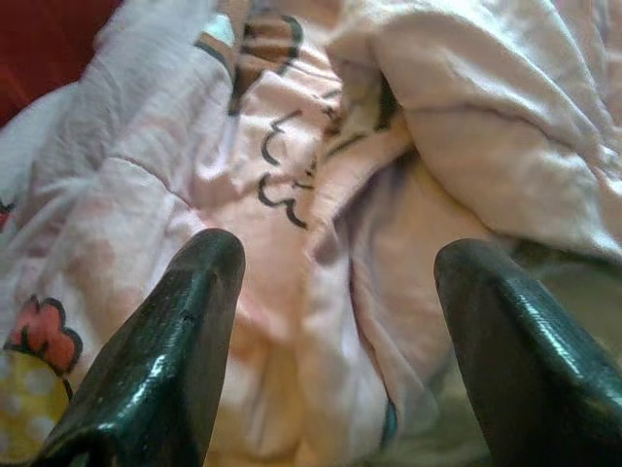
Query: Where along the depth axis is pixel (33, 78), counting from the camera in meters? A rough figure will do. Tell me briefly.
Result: It's 0.34 m away.
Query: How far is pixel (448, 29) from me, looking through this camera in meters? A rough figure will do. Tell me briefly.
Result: Its depth is about 0.17 m.
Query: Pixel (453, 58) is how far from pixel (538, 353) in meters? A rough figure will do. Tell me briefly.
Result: About 0.15 m.
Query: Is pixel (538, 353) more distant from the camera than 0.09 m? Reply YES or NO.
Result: NO
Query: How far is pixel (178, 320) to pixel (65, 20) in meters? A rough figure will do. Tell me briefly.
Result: Close to 0.41 m.
